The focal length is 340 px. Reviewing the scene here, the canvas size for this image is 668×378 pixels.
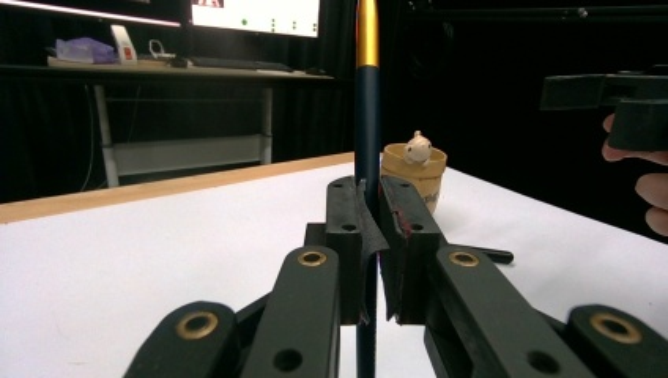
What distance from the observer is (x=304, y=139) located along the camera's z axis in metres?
2.126

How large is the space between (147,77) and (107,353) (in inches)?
38.39

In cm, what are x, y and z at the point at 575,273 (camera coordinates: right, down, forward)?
(23.8, 8.3, 33.2)

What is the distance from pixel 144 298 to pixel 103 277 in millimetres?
45

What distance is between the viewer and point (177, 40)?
5.344 ft

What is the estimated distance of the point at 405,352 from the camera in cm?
22.5

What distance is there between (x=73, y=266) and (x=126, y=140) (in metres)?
1.452

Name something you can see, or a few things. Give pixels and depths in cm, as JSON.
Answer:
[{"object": "slim dark brush", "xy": [366, 118], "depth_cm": 9.1}, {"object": "small wooden cup", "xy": [415, 169], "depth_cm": 36.1}]

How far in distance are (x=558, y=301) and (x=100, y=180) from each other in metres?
1.757

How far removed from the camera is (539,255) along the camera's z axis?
1.165 feet

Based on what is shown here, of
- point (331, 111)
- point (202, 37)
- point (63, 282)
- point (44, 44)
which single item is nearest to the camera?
point (63, 282)

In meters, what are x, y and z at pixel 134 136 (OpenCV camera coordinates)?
(-0.886, -0.235, 1.514)

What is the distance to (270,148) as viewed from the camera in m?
1.859

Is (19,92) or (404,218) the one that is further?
(19,92)

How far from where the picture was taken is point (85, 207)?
1.294 feet

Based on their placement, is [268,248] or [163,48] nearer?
[268,248]

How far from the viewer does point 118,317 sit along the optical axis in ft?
0.748

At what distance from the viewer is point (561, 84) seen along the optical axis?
0.242 meters
